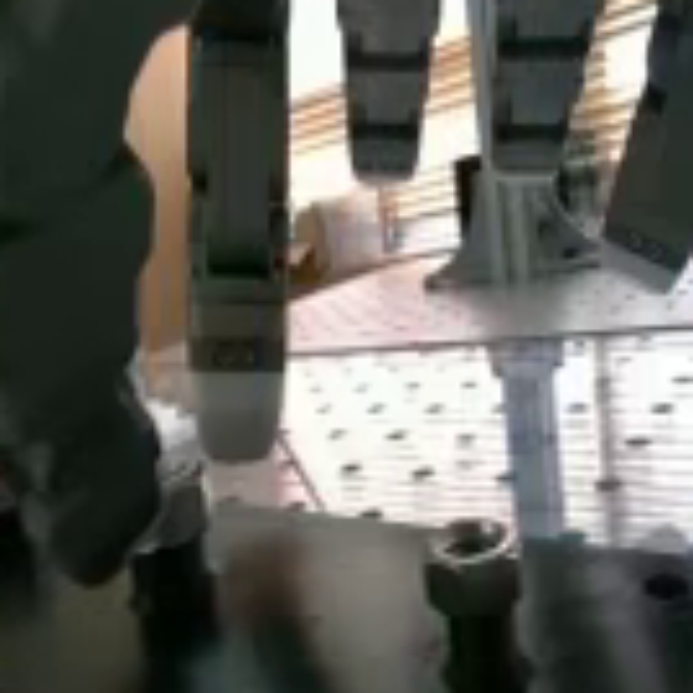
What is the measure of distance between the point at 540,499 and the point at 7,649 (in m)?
0.113

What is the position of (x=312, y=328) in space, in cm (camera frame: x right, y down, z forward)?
(-2.3, -0.9, 48.8)

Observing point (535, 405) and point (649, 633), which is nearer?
point (649, 633)

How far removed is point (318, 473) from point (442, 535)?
0.112 meters

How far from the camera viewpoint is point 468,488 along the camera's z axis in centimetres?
17.4

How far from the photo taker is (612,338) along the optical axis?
287 mm

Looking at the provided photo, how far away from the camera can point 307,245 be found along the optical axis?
3.272 m

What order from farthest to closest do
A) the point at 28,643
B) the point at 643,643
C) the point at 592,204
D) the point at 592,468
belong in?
the point at 592,204
the point at 592,468
the point at 28,643
the point at 643,643

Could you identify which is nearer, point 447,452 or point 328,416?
point 447,452

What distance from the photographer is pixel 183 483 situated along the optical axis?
0.132 meters

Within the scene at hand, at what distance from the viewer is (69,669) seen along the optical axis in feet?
0.390

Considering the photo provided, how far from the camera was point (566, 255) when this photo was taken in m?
0.496

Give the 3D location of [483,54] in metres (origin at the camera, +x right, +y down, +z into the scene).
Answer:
(0.093, -0.149, 0.490)

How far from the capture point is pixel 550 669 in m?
0.094

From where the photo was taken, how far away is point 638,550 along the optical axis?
116 mm

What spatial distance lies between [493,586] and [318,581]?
4.8 centimetres

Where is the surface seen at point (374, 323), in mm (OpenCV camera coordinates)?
(18, -11, 452)

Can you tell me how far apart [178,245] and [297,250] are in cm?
62.4

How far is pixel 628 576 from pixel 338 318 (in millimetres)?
408

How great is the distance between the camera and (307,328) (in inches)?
19.38

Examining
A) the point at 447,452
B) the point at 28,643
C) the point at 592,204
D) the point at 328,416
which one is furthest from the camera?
the point at 592,204

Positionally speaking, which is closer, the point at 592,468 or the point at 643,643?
the point at 643,643

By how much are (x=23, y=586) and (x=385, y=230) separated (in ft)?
9.614
